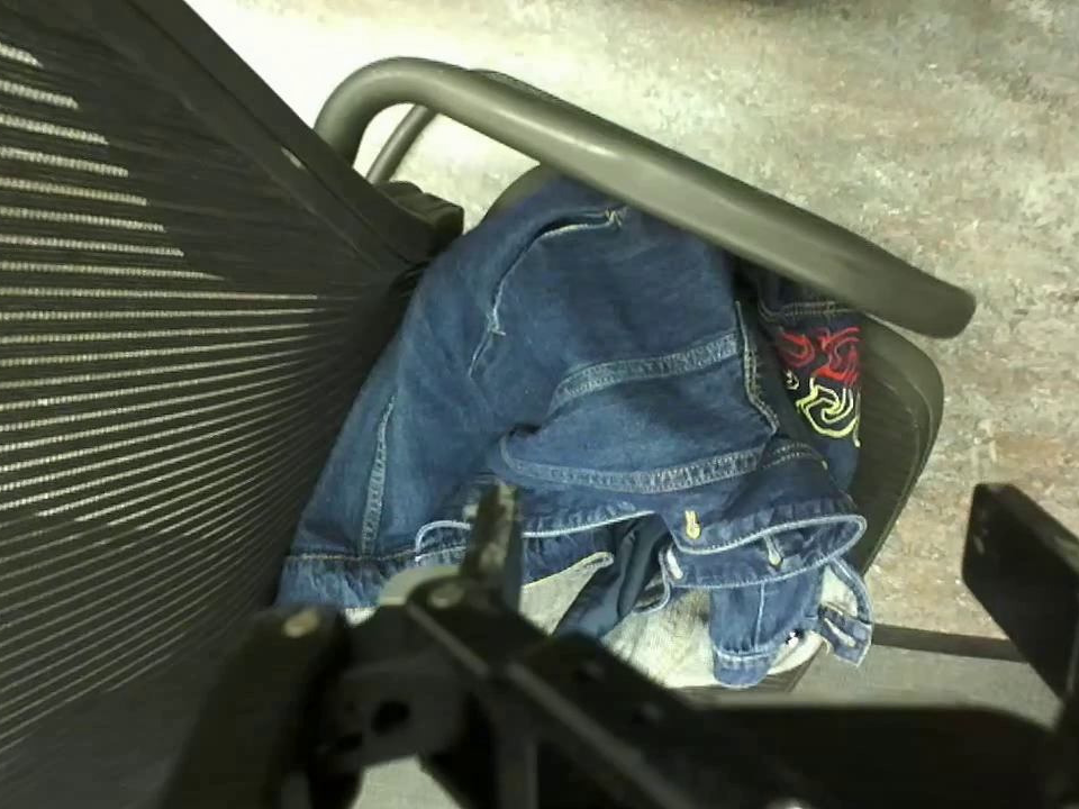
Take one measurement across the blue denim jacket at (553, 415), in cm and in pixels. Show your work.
Real span ≈ 37.3 cm
Edge pixels: (368, 380), (850, 472)
Apparent span = √((850 - 368)² + (472 - 380)²) = 491 px
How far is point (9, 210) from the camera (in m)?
0.272
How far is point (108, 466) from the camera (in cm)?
40.2
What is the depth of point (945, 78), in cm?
101.2
